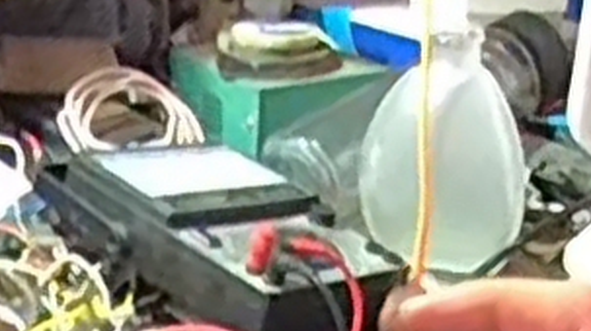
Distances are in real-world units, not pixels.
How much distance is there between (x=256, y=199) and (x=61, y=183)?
0.104 meters

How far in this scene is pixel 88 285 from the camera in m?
0.666

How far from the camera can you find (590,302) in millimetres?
320

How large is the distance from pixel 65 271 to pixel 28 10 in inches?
11.49

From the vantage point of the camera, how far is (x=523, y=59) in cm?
77.0

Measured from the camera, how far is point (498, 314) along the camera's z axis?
32.2 cm

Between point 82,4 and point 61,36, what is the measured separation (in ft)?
0.091

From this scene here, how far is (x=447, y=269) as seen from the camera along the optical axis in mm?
675

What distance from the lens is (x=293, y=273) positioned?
0.576 m

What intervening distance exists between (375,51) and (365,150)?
0.211m

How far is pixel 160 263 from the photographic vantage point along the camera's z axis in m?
0.629

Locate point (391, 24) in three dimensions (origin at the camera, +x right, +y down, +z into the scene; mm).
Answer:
(70, -103, 895)

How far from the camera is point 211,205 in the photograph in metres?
0.644

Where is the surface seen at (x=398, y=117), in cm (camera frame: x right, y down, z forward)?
(5.7, -2.6, 67.4)

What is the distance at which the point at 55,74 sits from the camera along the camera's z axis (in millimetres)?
880

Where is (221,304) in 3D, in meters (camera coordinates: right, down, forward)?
(-0.035, 0.066, 0.597)
